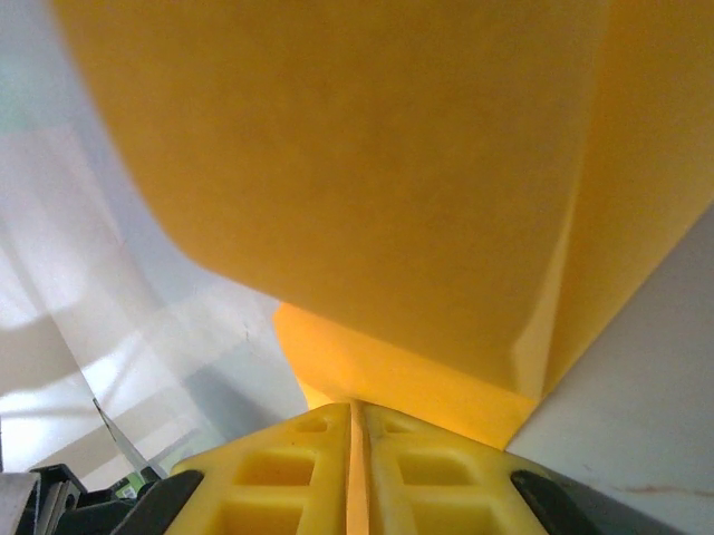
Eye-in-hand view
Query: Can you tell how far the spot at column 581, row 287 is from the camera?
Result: approx. 4.9 centimeters
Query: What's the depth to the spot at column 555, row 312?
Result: approx. 5.2 centimeters
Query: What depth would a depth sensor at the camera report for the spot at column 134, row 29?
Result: approx. 9.4 centimeters
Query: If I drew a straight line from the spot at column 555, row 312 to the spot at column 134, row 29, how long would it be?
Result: approx. 10.1 centimeters
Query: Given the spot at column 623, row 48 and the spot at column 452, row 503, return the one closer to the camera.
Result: the spot at column 623, row 48
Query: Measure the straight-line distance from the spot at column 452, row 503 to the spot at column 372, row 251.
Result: approx. 3.8 centimeters
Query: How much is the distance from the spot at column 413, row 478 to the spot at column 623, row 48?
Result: approx. 6.6 centimeters
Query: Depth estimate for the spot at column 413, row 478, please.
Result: approx. 7.3 centimeters
